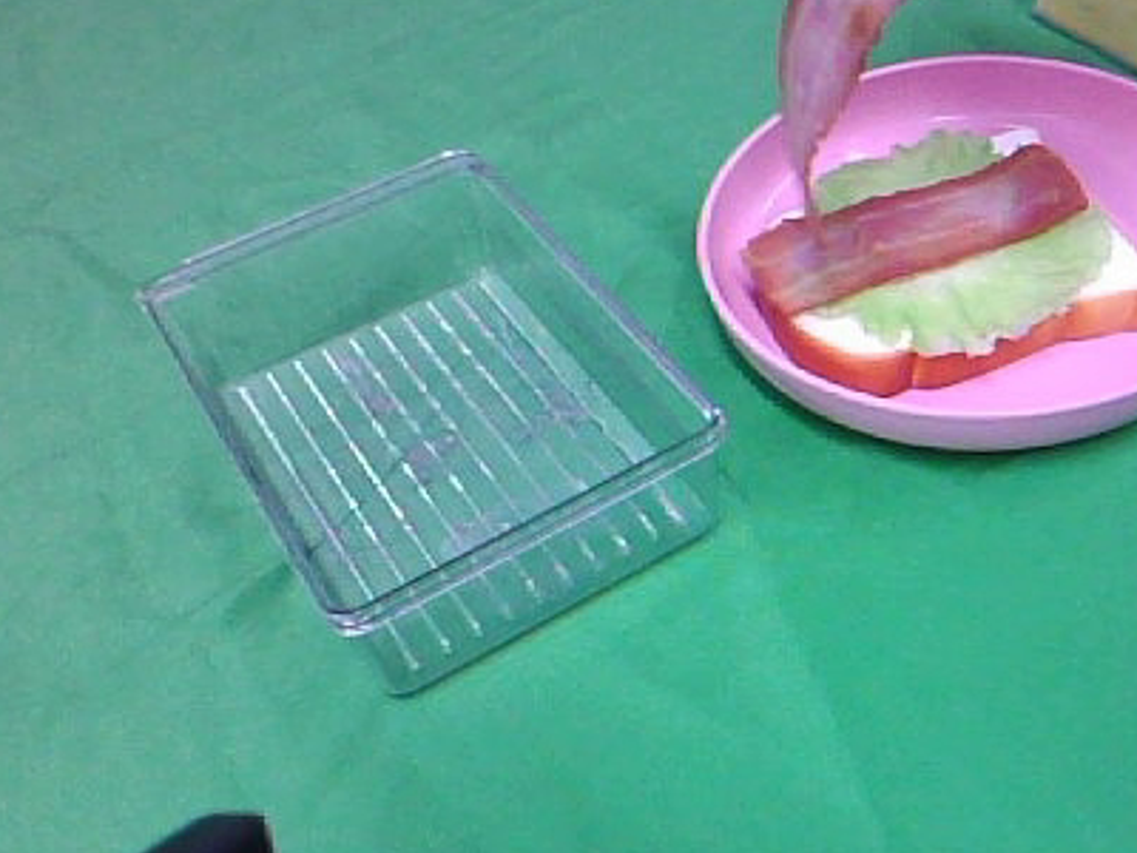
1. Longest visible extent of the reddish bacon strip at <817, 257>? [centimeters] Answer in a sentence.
The maximum extent of the reddish bacon strip at <817, 257> is roughly 12.6 cm.
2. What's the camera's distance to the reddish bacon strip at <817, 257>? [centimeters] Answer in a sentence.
The reddish bacon strip at <817, 257> appears at a camera distance of 51.2 cm.
